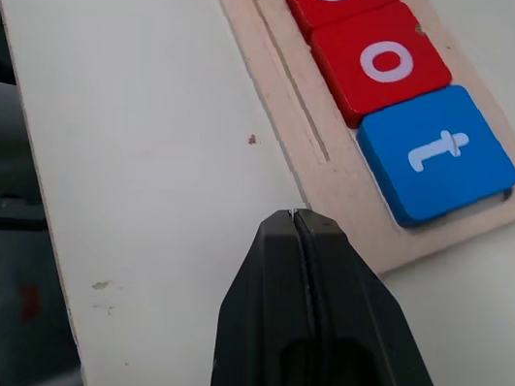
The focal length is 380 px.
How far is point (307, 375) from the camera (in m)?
0.061
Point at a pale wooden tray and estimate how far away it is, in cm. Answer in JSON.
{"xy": [328, 162], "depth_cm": 10.8}
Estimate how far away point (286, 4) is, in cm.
12.5
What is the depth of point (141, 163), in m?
0.120
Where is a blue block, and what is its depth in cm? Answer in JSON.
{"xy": [435, 157], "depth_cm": 9.9}
